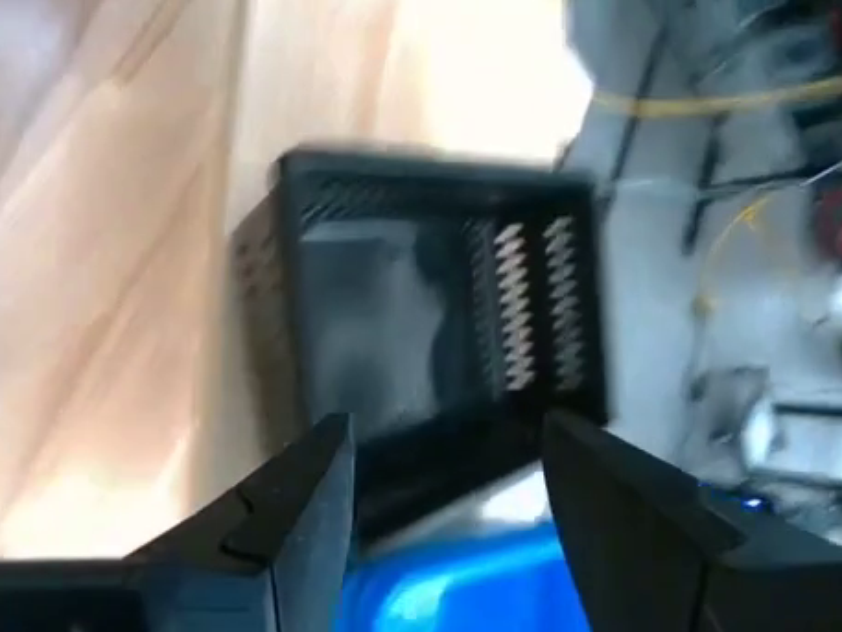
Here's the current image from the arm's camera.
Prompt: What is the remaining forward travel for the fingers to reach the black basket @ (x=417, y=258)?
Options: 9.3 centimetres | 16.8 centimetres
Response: 16.8 centimetres

